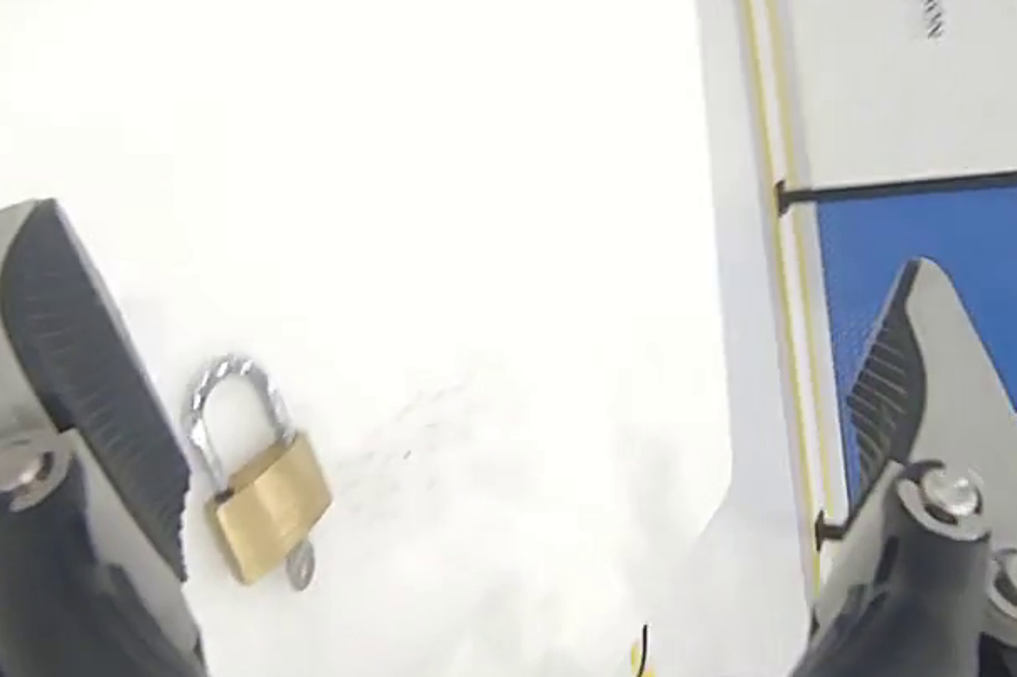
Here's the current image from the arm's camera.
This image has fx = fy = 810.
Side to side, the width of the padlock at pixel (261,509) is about 4 centimetres.
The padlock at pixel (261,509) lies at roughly 29 centimetres from the camera.
